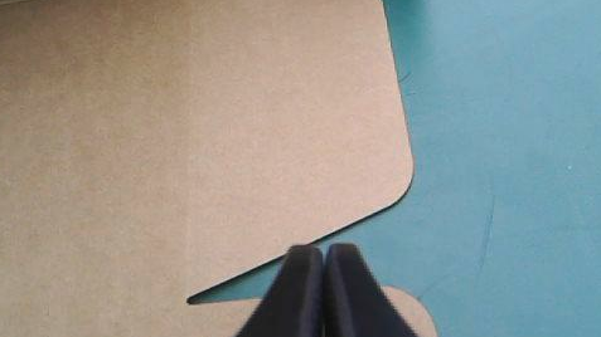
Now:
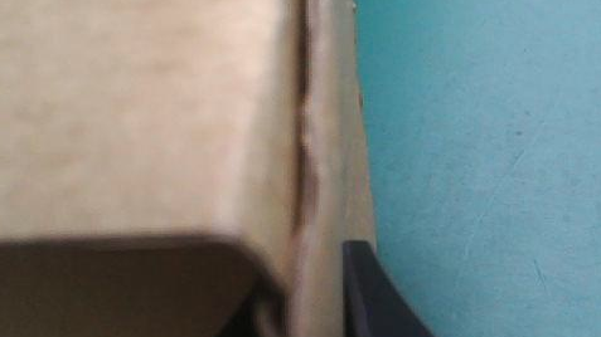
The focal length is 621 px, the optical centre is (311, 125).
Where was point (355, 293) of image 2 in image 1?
on the gripper
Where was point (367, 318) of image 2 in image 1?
on the gripper
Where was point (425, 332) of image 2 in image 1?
on the gripper
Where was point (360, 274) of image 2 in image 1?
on the gripper
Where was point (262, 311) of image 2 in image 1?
on the gripper
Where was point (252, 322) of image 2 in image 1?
on the gripper
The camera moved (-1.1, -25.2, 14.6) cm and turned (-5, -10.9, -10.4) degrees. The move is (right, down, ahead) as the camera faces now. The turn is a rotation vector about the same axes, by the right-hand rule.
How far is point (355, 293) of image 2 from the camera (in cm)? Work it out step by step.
Same point in image 1: it moves with the camera, so can't triangulate
Estimated depth ~ 9.7 cm
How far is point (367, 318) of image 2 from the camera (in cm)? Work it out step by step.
Same point in image 1: it moves with the camera, so can't triangulate
Estimated depth ~ 8.9 cm
